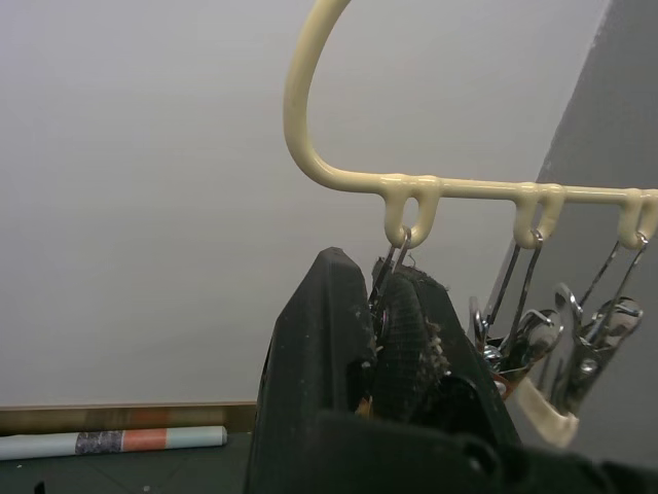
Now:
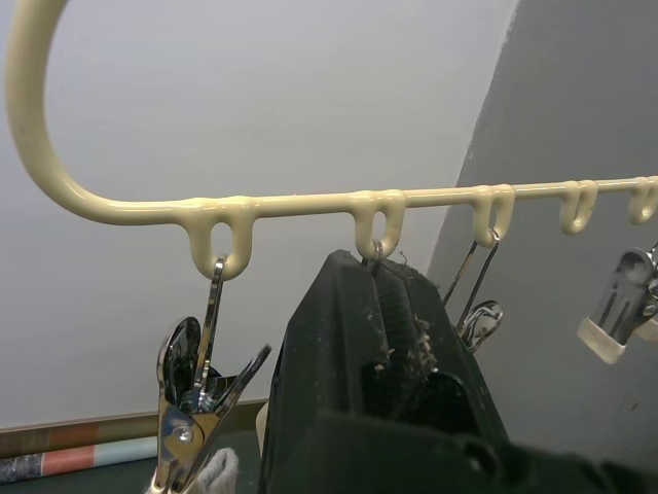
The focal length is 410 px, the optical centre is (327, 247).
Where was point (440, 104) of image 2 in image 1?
[518, 112]
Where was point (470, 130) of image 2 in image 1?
[548, 139]
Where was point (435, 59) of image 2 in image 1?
[514, 66]
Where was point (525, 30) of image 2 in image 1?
[617, 33]
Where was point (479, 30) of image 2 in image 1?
[564, 35]
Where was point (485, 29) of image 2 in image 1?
[571, 34]
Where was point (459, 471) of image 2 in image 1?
on the gripper
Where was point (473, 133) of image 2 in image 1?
[551, 142]
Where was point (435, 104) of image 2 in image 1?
[512, 112]
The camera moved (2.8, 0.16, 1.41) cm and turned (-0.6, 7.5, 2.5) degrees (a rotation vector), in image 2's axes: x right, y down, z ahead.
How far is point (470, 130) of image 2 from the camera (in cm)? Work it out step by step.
Same point in image 1: (548, 139)
Lens distortion: small
Without the rotation = (548, 139) rotated by (0.6, -7.5, -2.5) degrees = (479, 133)
Shift in x = 479 - 470 = 9 px, too small to triangulate
Depth ≈ 89.6 cm
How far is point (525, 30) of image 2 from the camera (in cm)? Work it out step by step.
Same point in image 1: (617, 33)
Lens distortion: small
Without the rotation = (617, 33) rotated by (0.6, -7.5, -2.5) degrees = (536, 34)
Shift in x = 536 - 525 = 11 px
Pixels from centre = 536 - 327 = 209 px
Depth = (focal length × move right - pixels from centre × move ahead) / shift = (410 × 2.8 - 209 × 1.41) / 11 = (1148 - 294.69) / 11 = 853.31 / 11 = 77.6 cm
